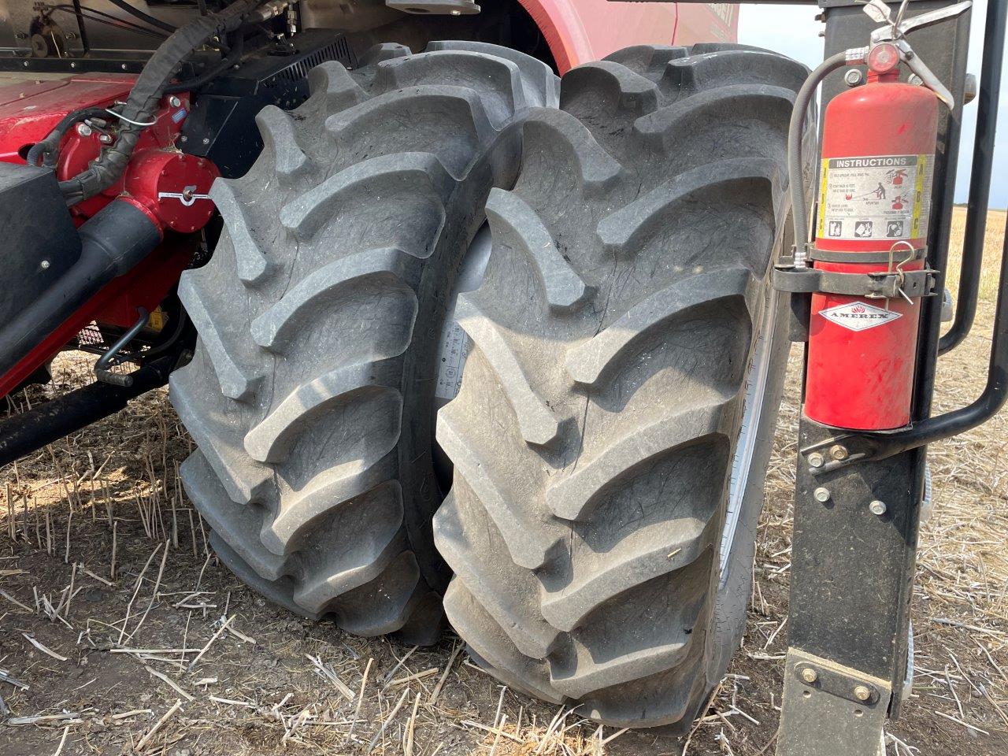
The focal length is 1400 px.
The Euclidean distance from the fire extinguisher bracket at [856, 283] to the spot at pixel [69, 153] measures 1.4 meters.
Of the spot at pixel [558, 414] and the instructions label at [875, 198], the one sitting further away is the spot at pixel [558, 414].
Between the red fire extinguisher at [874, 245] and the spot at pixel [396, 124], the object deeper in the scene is the spot at pixel [396, 124].
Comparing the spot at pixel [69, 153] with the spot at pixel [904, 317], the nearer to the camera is the spot at pixel [904, 317].
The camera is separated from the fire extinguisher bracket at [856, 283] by 1.7 meters.
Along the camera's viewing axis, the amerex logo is 1.7 meters out.
